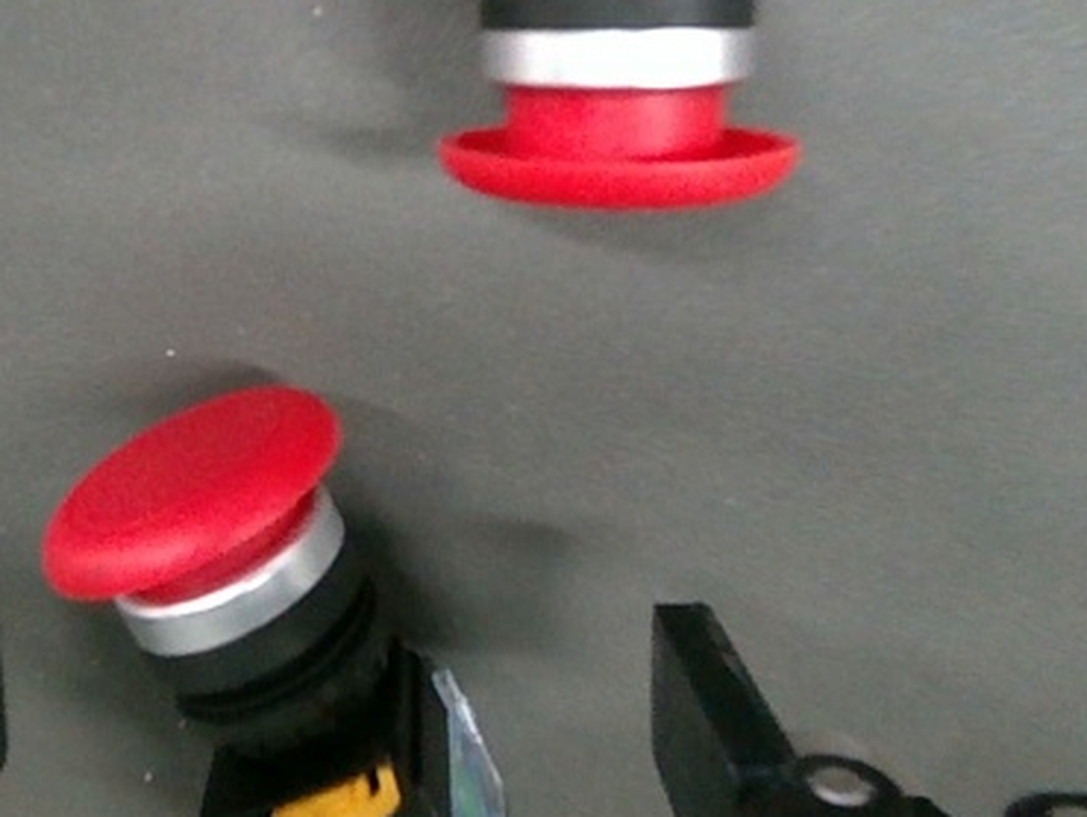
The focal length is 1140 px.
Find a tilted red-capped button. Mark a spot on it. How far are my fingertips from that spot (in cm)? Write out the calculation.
Where the fingertips would meet: pixel (331, 684), depth ≈ 16.4 cm
Tilted red-capped button: pixel (195, 489), depth ≈ 13.2 cm
Ahead = object depth − fingertip depth = 13.2 − 16.4 = -3.2 cm
Right of the fingertips ≈ -1.4 cm
Down from the fingertips ≈ -3.5 cm
Distance = √(ahead² + right² + down²) = √((-3.2)² + (-1.4)² + (-3.5)²) = 4.9 cm
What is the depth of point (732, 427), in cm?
15.6
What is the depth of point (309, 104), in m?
0.14
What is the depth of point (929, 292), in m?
0.15
